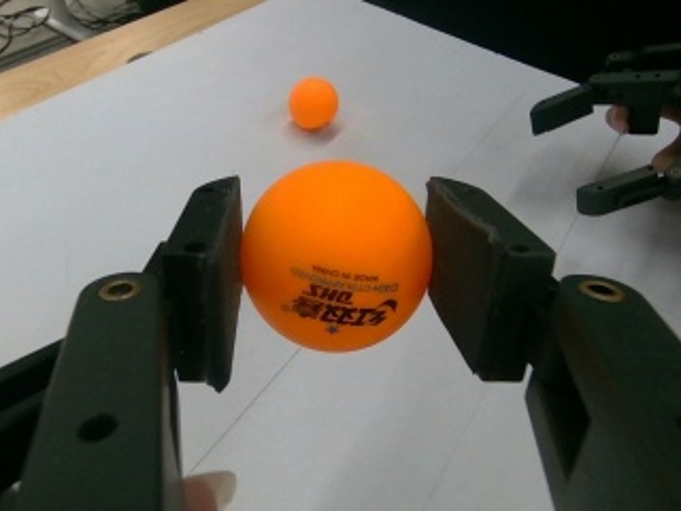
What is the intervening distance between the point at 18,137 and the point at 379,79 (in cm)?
31.6

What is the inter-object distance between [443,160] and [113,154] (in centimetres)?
25.5

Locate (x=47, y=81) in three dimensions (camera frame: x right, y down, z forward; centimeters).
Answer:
(-27.9, -16.5, 41.6)

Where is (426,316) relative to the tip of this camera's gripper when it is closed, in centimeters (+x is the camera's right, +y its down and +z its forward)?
(5.4, 4.1, 17.1)

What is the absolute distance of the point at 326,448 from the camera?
0.722 feet

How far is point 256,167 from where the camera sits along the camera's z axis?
0.34 metres

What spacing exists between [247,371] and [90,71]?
37.1 centimetres

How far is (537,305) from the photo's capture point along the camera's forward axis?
81 mm

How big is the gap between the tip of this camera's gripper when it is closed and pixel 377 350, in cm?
16.3

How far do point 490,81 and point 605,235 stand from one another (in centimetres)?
20.6

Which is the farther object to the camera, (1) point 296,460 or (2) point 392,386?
(2) point 392,386

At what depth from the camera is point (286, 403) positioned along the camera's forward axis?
231 mm

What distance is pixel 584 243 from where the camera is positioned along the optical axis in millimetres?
340

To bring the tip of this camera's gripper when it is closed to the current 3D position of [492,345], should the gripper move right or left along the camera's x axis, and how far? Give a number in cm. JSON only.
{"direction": "right", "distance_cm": 3.1}

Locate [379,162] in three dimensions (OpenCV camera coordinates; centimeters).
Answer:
(3.0, -7.2, 36.6)

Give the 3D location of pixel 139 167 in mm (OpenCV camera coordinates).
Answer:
(-146, -64, 323)

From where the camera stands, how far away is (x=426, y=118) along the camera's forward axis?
16.40 inches

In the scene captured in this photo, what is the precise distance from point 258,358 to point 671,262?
29.5cm

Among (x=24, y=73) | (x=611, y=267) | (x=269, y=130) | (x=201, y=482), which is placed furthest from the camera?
(x=24, y=73)

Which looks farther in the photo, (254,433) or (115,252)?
(115,252)

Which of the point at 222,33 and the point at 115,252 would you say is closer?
the point at 115,252

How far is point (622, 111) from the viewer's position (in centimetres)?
34.4

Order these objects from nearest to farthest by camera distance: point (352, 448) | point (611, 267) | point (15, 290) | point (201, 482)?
point (201, 482) < point (352, 448) < point (15, 290) < point (611, 267)

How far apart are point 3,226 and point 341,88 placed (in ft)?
0.97

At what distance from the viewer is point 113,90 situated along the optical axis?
0.38 metres

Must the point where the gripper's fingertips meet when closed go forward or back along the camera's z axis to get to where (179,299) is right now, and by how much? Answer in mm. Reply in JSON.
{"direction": "back", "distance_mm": 33}

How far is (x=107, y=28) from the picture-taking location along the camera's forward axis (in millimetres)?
1808
